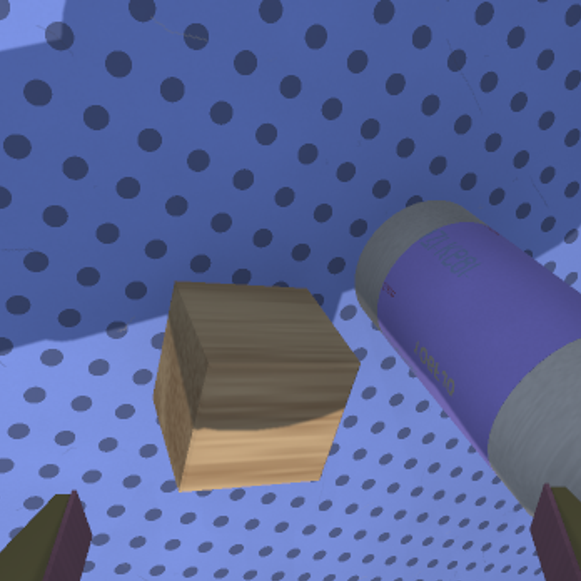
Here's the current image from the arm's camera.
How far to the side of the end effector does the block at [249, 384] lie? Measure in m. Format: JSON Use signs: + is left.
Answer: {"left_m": 0.013}
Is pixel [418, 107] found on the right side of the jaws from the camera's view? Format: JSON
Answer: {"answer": true}
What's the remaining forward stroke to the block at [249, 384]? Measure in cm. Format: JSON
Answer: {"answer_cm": 3.3}
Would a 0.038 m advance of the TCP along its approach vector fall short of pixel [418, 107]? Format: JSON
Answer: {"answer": true}
